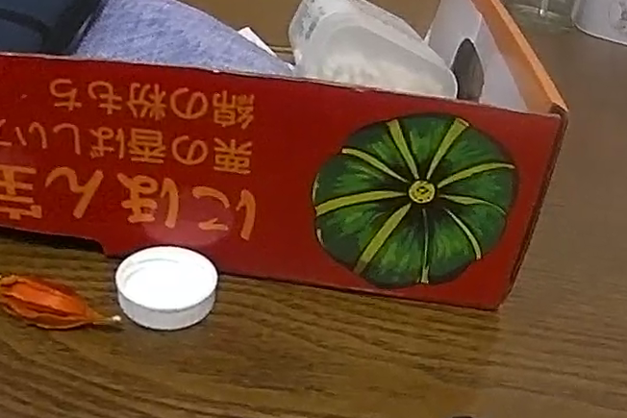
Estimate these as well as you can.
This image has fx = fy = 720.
Which way must the white cap at (165, 288) move to reach the box at (299, 180), left or right?
Right

From the box at (299, 180), which vertical direction in the image leads to the white cap at (165, 288)? Say up or down.
Down

With the gripper camera view in mind, would the white cap at (165, 288) be narrower than 5 centimeters?
Yes

